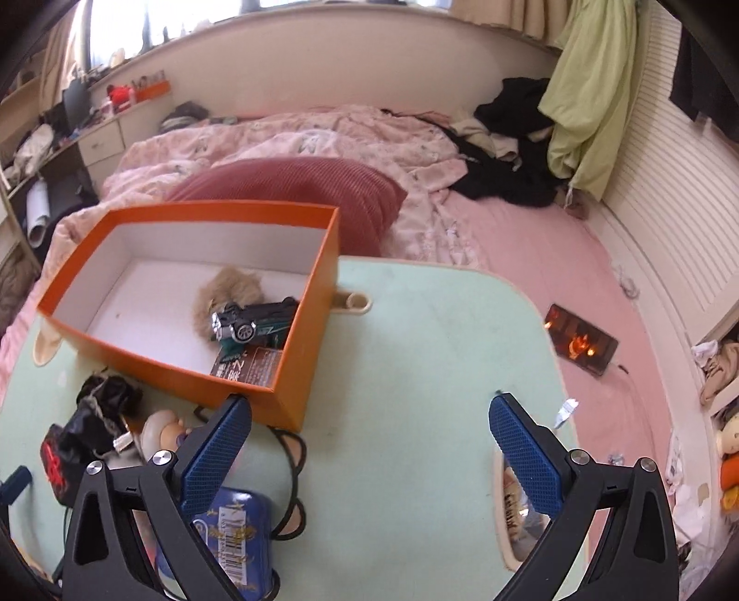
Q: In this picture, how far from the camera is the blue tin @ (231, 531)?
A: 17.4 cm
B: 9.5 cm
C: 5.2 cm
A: B
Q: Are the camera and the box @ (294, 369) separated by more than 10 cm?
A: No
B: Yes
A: B
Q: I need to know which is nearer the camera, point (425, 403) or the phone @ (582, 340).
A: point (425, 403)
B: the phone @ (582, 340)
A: A
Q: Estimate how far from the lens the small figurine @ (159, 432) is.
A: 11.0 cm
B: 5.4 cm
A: A
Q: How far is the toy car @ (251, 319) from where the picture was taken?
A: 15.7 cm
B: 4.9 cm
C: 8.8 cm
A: A
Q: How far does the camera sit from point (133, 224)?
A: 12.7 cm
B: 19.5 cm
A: B
